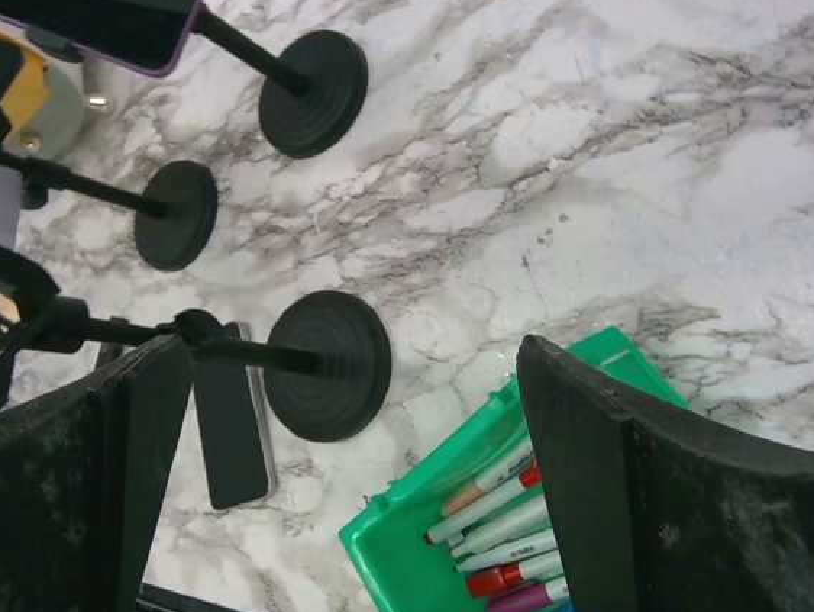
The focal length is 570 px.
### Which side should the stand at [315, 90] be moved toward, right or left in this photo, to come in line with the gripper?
right

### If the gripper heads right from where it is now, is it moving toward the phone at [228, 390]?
no

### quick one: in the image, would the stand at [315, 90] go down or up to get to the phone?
down

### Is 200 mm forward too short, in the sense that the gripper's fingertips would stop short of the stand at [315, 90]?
yes

